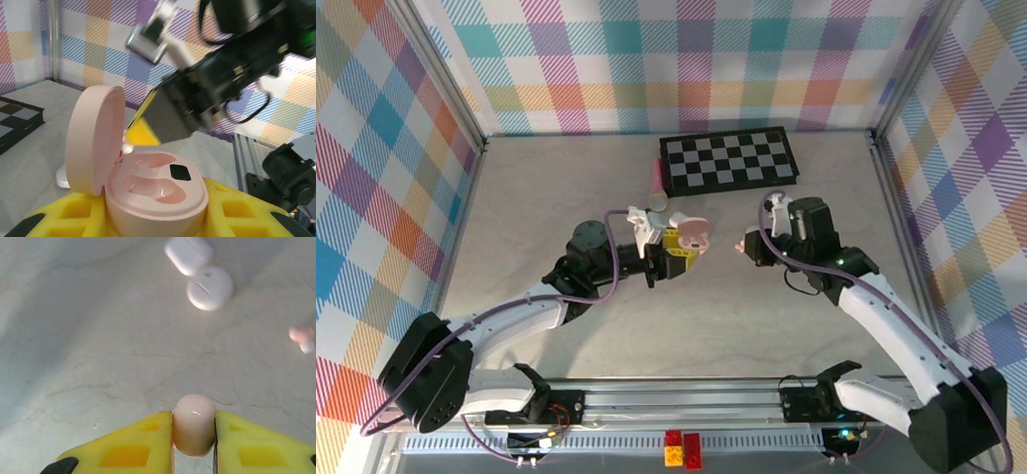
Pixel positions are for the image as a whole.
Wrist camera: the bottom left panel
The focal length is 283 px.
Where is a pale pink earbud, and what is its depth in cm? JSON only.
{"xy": [194, 422], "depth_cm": 8.5}
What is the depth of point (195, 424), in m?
0.085
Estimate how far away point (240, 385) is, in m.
0.272
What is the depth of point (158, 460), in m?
0.062
